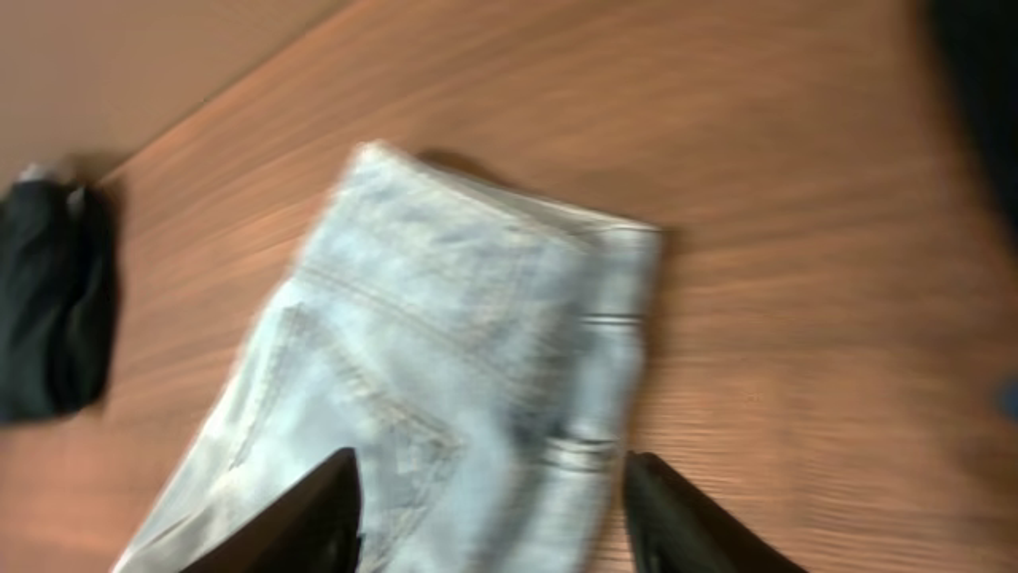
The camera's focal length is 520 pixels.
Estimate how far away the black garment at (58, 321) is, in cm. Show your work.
Real size ≈ 22.1 cm
Opposite edges: (58, 185), (58, 414)
Apparent size = 414 − 185 = 229 px
Depth = focal length × real size ÷ apparent size = 520 × 22.1 ÷ 229 = 50.2 cm
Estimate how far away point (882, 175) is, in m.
0.177
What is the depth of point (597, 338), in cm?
20.1
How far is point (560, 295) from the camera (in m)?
0.196
